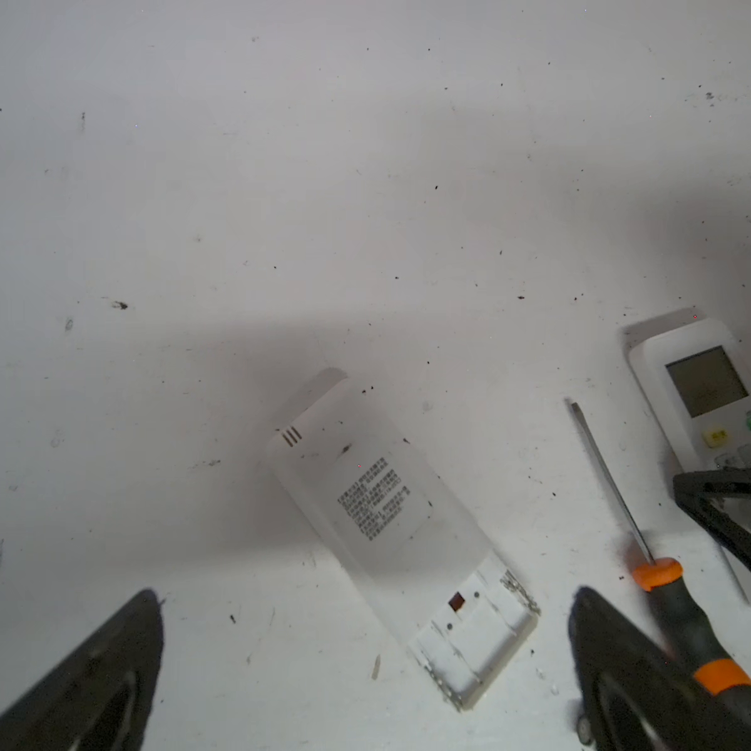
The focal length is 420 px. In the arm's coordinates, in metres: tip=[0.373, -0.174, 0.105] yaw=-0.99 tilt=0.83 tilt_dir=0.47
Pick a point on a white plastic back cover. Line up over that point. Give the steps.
White plastic back cover: pixel (447, 598)
Where the gripper would land: (332, 575)
Offset right in the picture: about 0.046 m
Offset up in the picture: about -0.009 m
Picture right, in the arm's axes = (cos(yaw), sin(yaw)) = (cos(-0.99), sin(-0.99)) = (0.549, -0.836)
Picture up, in the arm's axes = (-sin(yaw), cos(yaw)) = (0.836, 0.549)
Move = offset right * picture right + offset up * picture up = 0.046 * (0.549, -0.836) + (-0.009) * (0.836, 0.549) = (0.018, -0.043) m
Target = tip + move = (0.373, -0.174) + (0.018, -0.043) = (0.391, -0.217) m
Distance to move = sqrt(0.018^2 + (-0.043)^2) = 0.047 m
Lined up before moving (within 0.02 m)? 0.047 >= 0.02, so no
